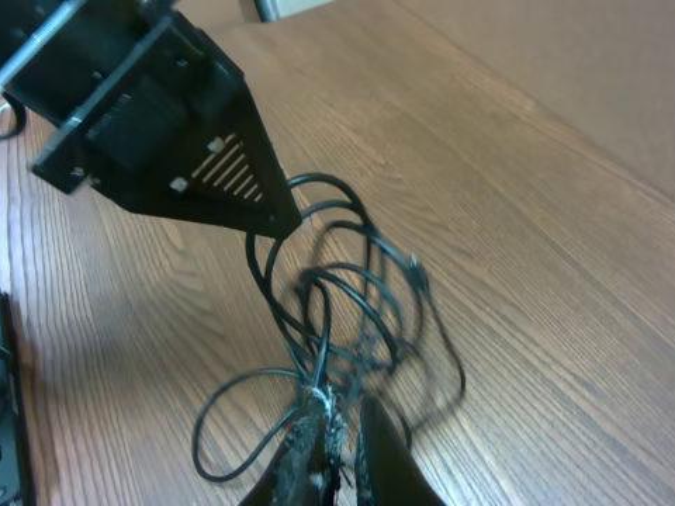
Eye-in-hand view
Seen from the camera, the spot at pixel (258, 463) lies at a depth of 16.3 in.
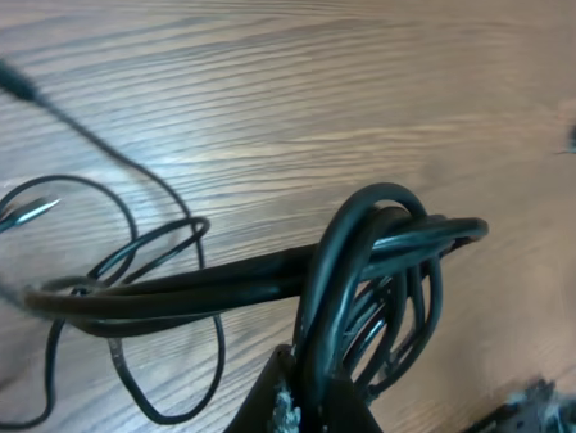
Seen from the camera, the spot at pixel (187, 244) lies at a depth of 14.1 in.
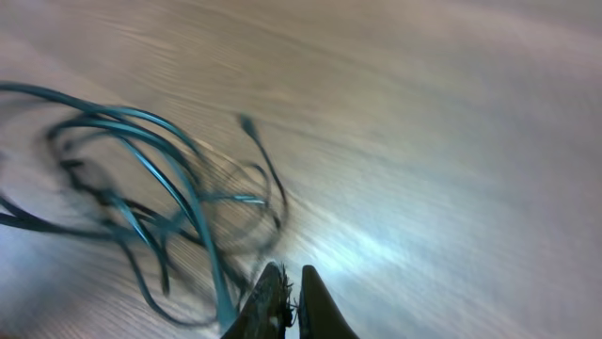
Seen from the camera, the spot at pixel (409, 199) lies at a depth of 14.2 in.
